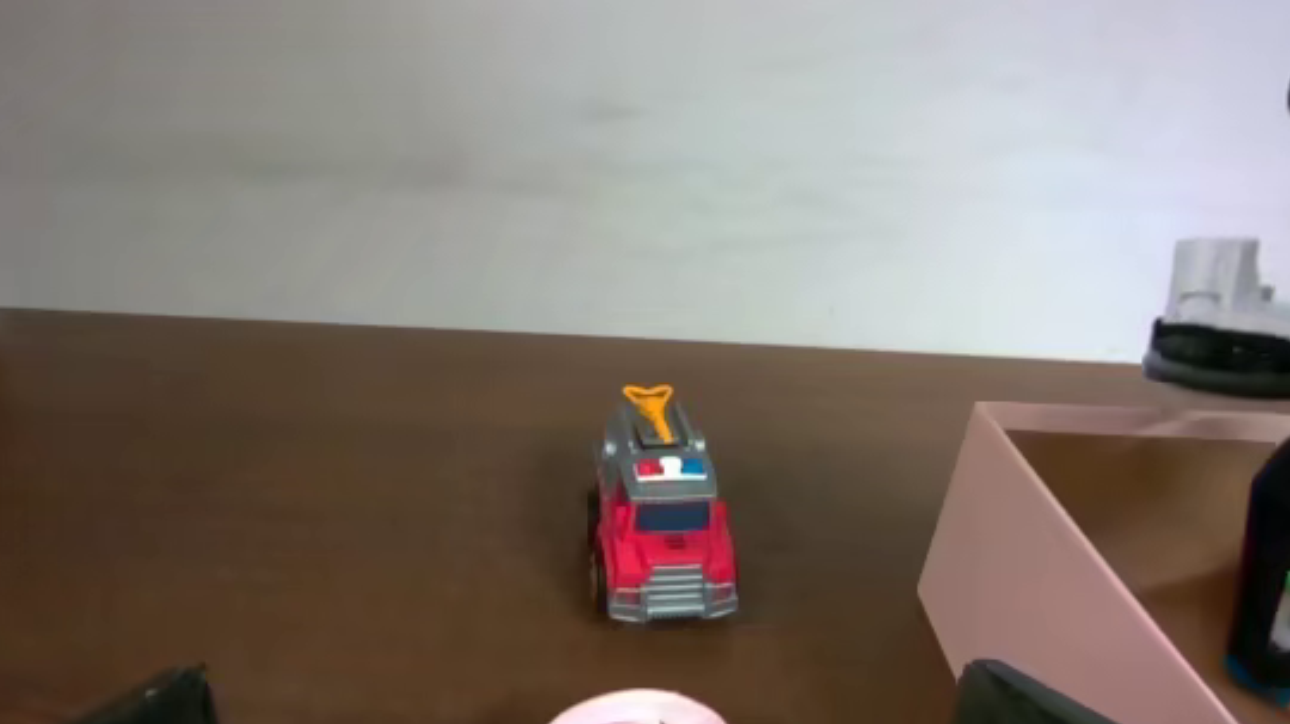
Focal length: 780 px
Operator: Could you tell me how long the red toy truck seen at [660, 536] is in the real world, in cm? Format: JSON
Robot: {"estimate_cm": 10.9}
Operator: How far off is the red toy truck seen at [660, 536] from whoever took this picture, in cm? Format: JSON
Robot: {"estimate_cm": 33.6}
